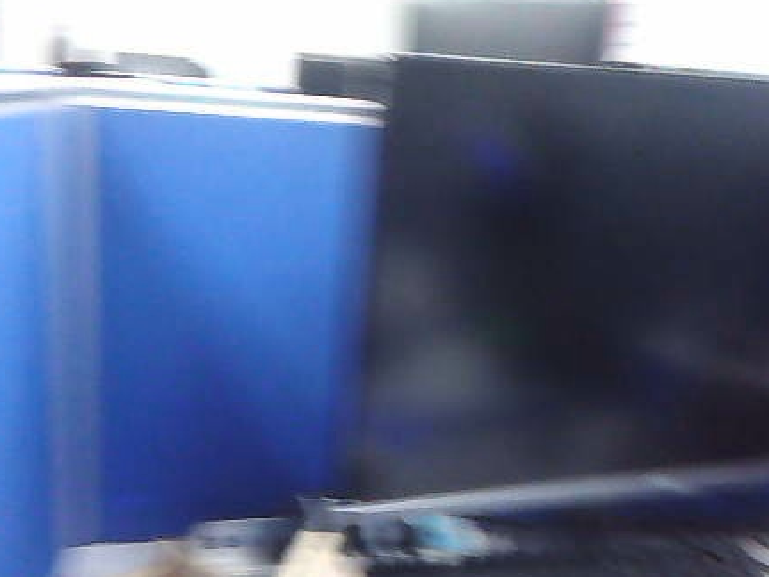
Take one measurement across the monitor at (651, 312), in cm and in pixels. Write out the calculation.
True span ≈ 35.6 cm
Edges: (642, 480), (666, 71)
Span in the image = √((666 − 642)² + (480 − 71)²) = 410 px
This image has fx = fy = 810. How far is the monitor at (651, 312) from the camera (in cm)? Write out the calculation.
Depth = focal length × true span ÷ span in the image = 810 × 35.6 ÷ 410 = 70.3 cm
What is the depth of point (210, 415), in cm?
81.2
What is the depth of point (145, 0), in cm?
254.0
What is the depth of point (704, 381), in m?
0.733
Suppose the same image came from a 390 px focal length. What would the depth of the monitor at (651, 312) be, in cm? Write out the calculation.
Depth = focal length × true span ÷ span in the image = 390 × 35.6 ÷ 410 = 33.9 cm
